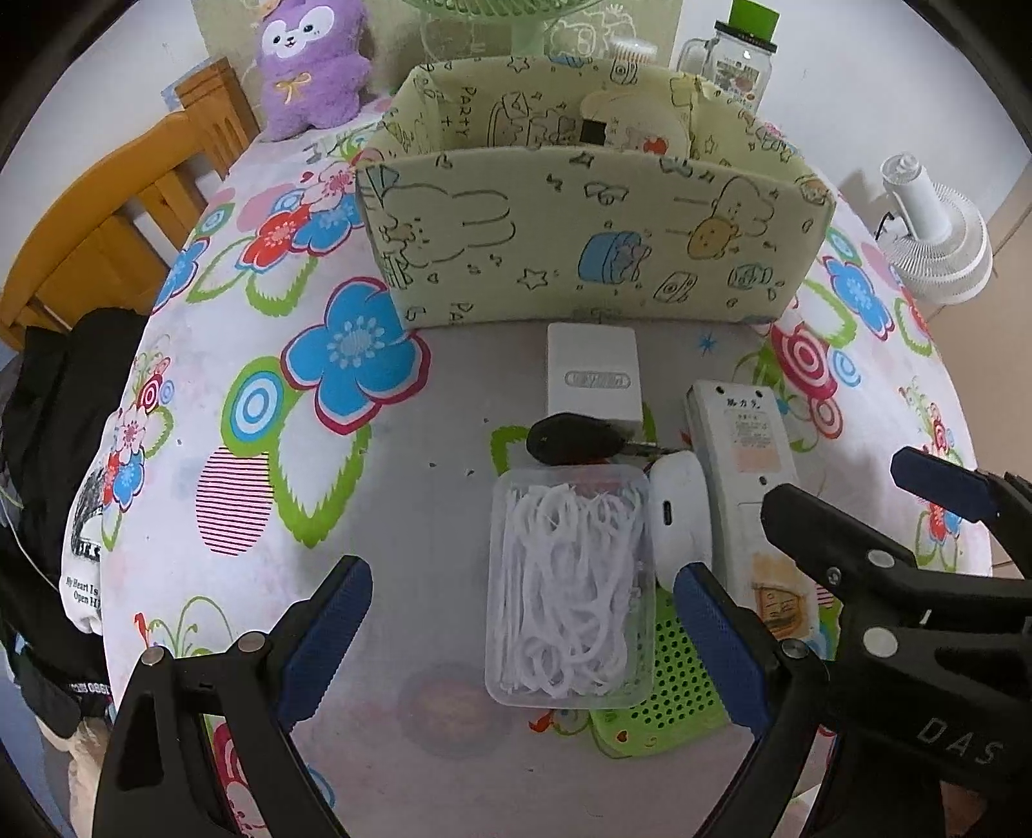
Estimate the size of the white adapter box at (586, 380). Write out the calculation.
Real size ≈ 3.9 cm
Opposite edges: (548, 380), (640, 380)
Size in the image = 640 - 548 = 92 px
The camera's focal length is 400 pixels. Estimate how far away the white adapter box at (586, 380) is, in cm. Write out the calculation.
Distance = focal length · real size / size in the image = 400 · 3.9 / 92 = 17.0 cm
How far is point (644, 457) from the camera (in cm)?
17.1
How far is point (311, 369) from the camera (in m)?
0.185
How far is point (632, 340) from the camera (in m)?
0.163
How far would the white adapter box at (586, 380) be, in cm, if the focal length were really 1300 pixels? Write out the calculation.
Distance = focal length · real size / size in the image = 1300 · 3.9 / 92 = 55.1 cm
